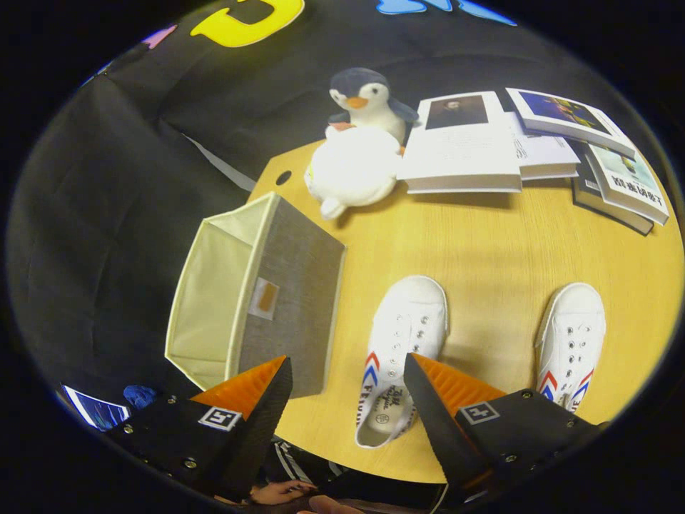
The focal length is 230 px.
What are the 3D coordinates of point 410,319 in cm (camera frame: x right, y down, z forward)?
(7.0, 7.3, 22.4)

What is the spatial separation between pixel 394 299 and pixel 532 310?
17.2 centimetres

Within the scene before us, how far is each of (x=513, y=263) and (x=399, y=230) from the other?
17.6 cm

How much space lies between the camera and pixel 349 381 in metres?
0.280

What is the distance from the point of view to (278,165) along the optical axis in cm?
70.9

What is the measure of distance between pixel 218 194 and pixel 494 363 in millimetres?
1179

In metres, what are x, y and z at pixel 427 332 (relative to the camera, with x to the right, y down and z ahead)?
(0.084, 0.085, 0.210)

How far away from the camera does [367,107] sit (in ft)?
1.026

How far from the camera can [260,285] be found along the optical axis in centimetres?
21.9

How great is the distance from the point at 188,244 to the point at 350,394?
0.961 meters

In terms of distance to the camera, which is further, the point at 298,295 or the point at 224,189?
the point at 224,189

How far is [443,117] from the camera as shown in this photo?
30.4 cm

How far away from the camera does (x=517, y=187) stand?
214 millimetres

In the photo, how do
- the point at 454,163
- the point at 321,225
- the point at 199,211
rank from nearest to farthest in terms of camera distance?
the point at 454,163, the point at 321,225, the point at 199,211

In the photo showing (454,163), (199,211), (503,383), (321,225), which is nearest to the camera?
(503,383)

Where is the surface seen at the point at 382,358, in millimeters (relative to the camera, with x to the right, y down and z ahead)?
(40, 116, 211)

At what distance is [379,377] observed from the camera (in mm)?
196

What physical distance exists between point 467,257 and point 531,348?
0.159 m

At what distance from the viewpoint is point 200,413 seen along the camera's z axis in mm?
58

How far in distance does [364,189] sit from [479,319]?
0.846ft

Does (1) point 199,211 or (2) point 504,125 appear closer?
(2) point 504,125

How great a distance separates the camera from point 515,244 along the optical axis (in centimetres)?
24.2

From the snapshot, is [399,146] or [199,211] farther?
[199,211]
